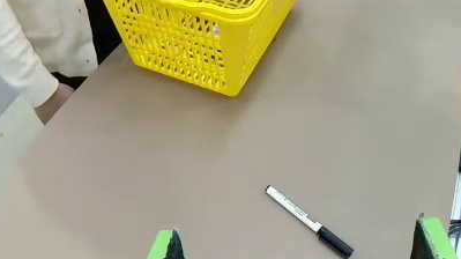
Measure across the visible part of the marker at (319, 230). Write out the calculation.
Physical size ≈ 13.6 cm
Edges: (266, 189), (350, 255)
Size in pixels = √((350 − 266)² + (255 − 189)²) = 107 px
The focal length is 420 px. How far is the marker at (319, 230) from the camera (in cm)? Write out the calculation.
Distance from the camera = focal length × physical size / size in pixels = 420 × 13.6 / 107 = 53.4 cm
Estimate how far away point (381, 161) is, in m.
0.58
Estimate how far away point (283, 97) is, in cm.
64.6
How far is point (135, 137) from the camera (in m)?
0.57
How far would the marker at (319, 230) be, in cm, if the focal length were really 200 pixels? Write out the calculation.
Distance from the camera = focal length × physical size / size in pixels = 200 × 13.6 / 107 = 25.4 cm
